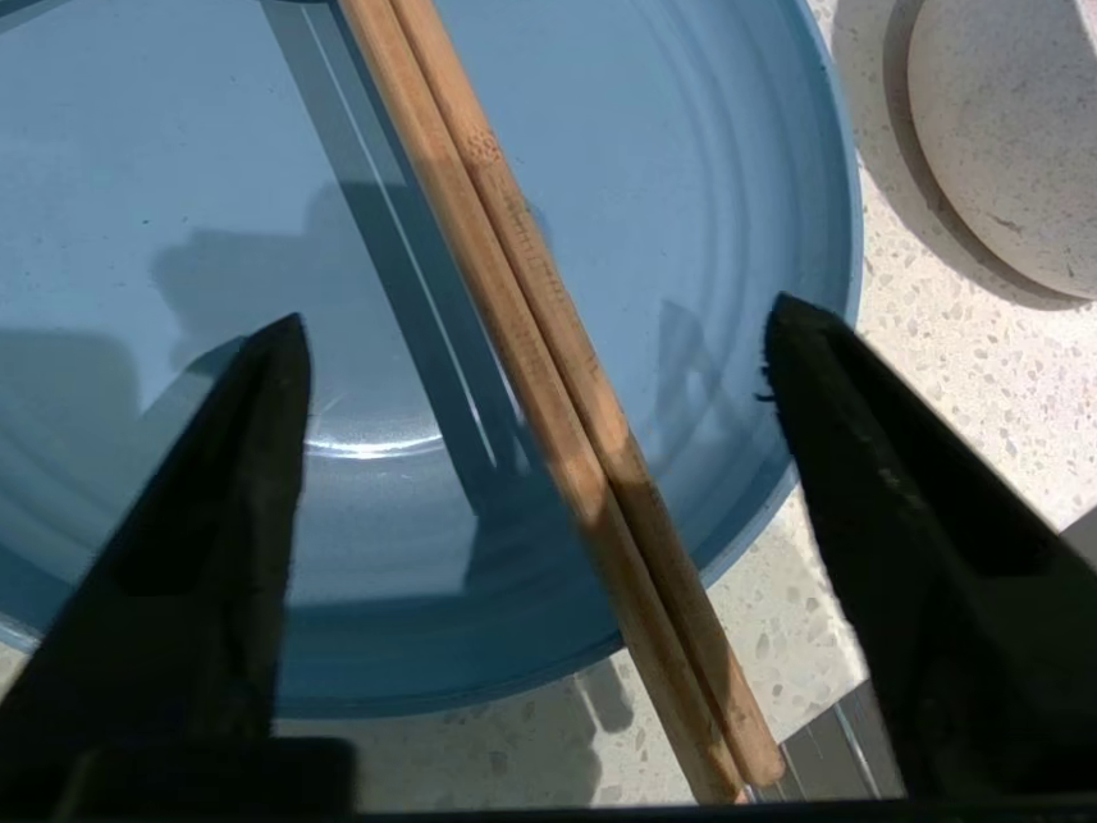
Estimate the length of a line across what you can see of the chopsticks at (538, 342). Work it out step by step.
Physical size ≈ 1.4 cm
Opposite edges: (500, 360), (582, 323)
Size in pixels = √((582 - 500)² + (360 - 323)²) = 90 px
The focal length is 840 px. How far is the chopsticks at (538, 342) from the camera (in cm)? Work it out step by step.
Depth = focal length × physical size / size in pixels = 840 × 1.4 / 90 = 13.1 cm
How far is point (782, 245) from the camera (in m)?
0.17
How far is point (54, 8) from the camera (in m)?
0.14
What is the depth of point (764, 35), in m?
0.18
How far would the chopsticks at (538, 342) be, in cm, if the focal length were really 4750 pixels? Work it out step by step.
Depth = focal length × physical size / size in pixels = 4750 × 1.4 / 90 = 73.9 cm
